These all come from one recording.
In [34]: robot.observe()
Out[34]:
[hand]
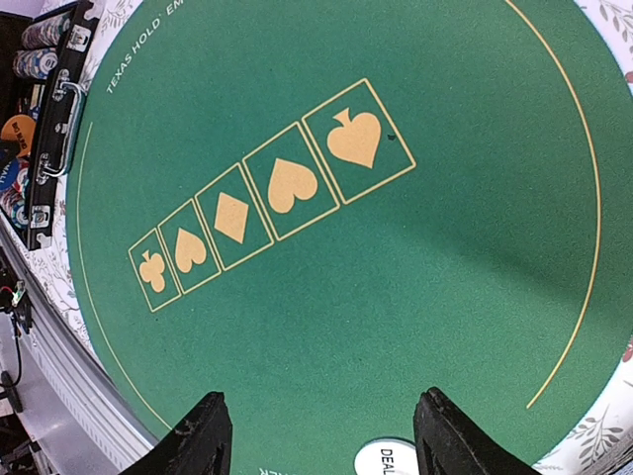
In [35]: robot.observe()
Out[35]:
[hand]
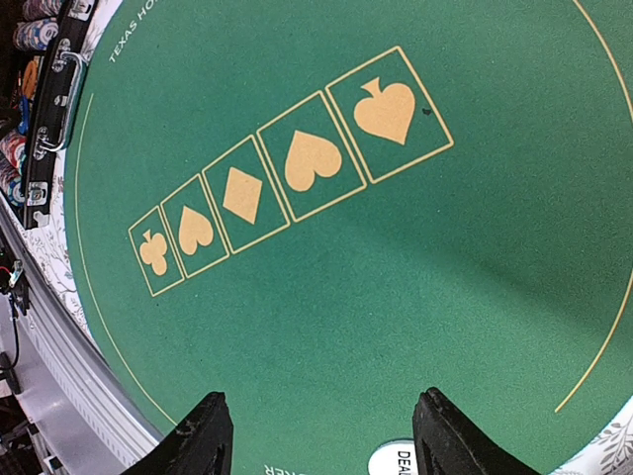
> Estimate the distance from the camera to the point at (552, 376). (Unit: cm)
12.7
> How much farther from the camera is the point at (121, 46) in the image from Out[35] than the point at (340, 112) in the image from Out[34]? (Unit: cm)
5.2
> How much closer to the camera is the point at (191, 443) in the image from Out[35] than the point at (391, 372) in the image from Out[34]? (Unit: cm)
10.7
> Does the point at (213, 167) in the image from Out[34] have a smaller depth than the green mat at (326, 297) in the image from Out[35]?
nope
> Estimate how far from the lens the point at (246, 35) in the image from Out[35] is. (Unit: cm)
17.3
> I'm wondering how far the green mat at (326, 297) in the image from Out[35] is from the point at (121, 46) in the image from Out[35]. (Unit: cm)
26.6
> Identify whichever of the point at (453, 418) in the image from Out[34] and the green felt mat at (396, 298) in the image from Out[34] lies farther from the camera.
green felt mat at (396, 298) in the image from Out[34]
